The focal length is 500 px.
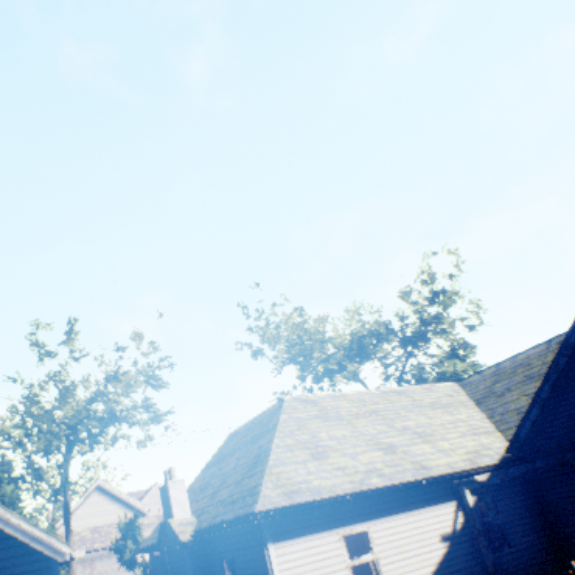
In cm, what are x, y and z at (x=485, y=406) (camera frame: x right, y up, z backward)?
(801, -516, -2129)

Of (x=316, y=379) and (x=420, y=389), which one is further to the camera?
(x=316, y=379)

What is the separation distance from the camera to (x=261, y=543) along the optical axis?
11087 millimetres

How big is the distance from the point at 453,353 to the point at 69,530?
2807 centimetres

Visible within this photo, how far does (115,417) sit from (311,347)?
59.1 ft

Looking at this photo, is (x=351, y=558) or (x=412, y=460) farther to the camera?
(x=412, y=460)

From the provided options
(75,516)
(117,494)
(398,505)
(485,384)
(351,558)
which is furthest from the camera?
(117,494)

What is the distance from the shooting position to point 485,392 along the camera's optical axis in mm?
22311

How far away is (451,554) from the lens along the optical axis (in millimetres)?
13679

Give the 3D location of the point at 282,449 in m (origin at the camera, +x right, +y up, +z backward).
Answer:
(-0.19, -5.10, -14.79)

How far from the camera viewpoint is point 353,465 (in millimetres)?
14412

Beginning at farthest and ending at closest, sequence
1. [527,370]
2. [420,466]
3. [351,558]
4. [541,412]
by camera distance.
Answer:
[527,370]
[541,412]
[420,466]
[351,558]

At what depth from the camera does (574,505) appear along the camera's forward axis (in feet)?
51.0

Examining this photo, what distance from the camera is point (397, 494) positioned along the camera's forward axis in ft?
45.3

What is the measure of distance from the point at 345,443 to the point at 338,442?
0.82ft

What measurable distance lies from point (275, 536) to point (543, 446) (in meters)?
9.83

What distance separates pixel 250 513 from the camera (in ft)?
37.2

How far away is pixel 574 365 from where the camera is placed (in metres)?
16.1

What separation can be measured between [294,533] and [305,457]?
3045 millimetres

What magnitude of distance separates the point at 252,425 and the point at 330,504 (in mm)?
8974

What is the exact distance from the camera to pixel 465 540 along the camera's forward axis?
1419cm

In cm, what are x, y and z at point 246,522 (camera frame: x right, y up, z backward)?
(-99, -576, -1122)

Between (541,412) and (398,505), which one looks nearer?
(398,505)
